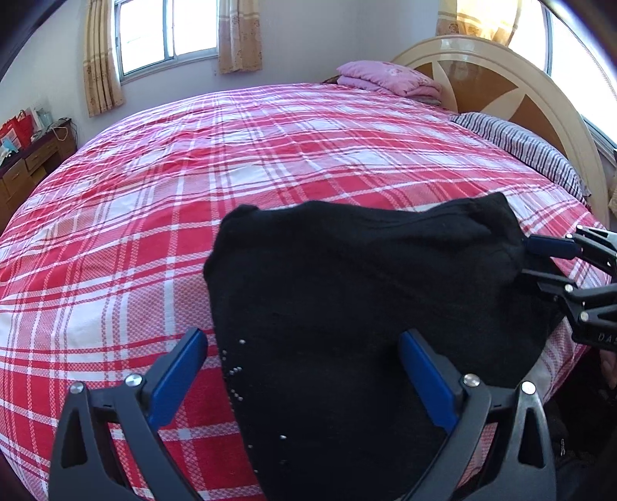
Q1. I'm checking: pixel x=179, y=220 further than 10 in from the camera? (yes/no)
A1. no

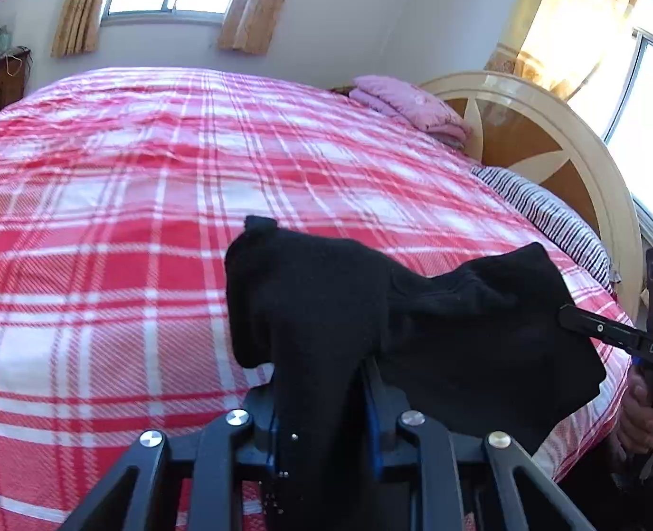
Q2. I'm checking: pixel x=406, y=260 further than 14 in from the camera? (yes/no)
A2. no

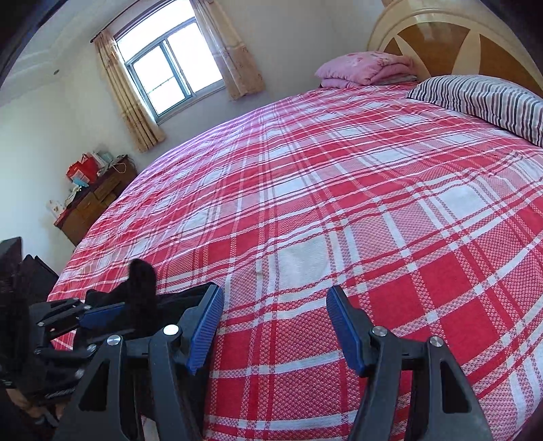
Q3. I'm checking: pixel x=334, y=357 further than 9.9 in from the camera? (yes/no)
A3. no

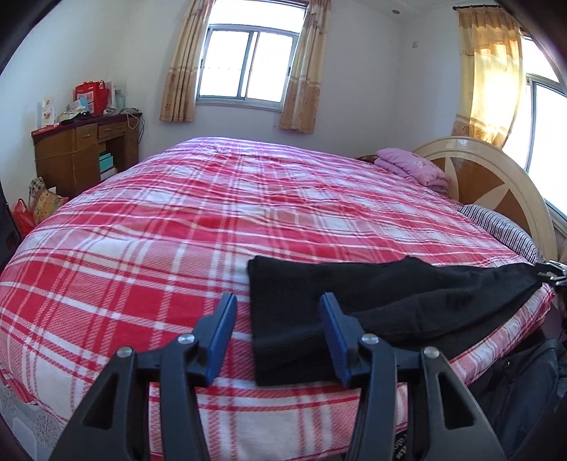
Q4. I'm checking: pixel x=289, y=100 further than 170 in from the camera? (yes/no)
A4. no

